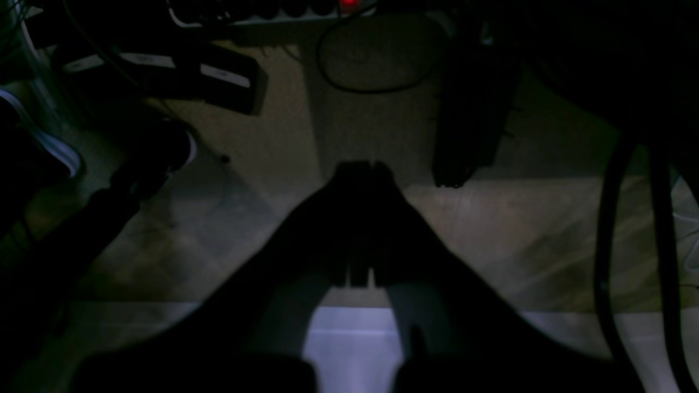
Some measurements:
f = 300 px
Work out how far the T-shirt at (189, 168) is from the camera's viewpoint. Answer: I can't find the T-shirt in this picture.
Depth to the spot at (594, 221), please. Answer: In camera coordinates, the spot at (594, 221) has a depth of 79 centimetres.
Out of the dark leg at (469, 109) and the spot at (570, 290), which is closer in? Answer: Between the dark leg at (469, 109) and the spot at (570, 290), the one that comes first in depth is the dark leg at (469, 109).
